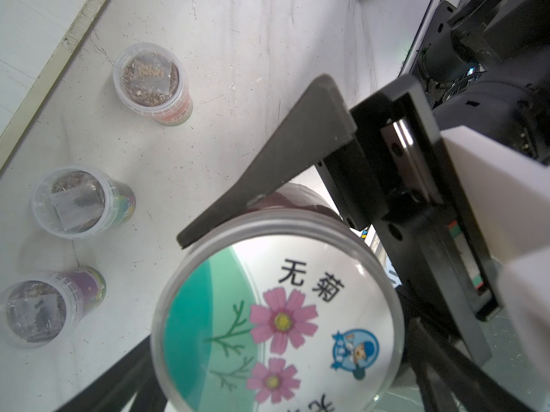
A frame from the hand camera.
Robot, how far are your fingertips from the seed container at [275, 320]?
2.7 centimetres
